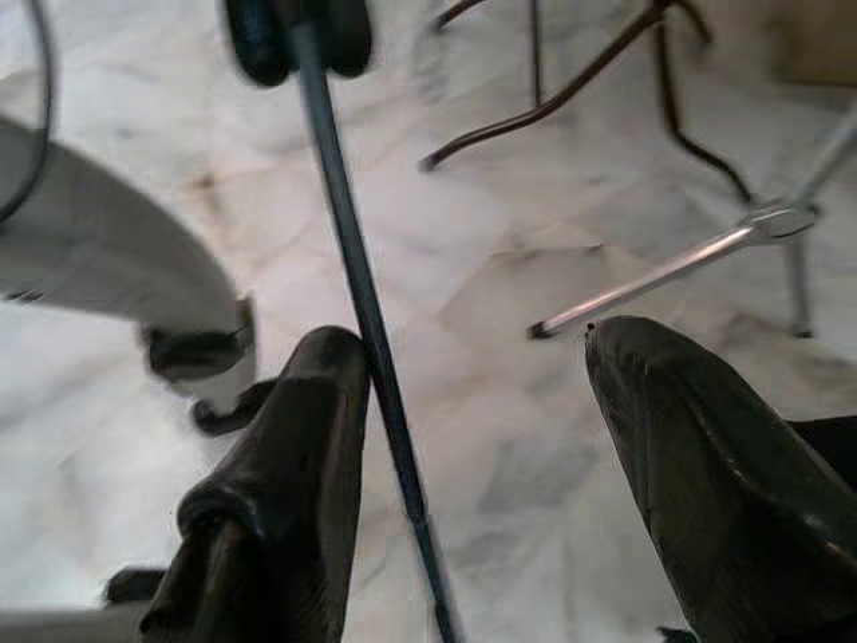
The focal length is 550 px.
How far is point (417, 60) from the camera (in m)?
1.15
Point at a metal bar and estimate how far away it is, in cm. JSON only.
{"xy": [730, 241], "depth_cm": 68.3}
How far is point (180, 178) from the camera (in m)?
1.00
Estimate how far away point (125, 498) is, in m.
0.75
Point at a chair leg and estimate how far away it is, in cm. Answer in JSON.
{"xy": [659, 32], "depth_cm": 74.1}
